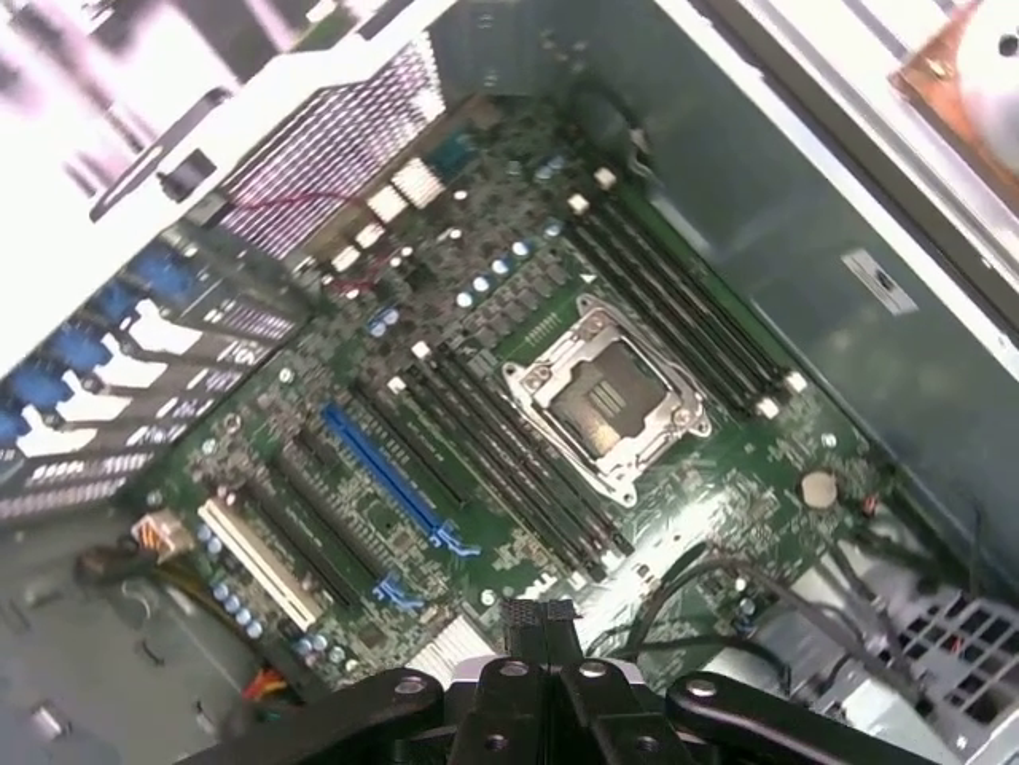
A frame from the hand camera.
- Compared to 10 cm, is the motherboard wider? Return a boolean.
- True
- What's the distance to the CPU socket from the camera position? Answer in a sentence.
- The distance from the camera to the CPU socket is 34.2 cm.
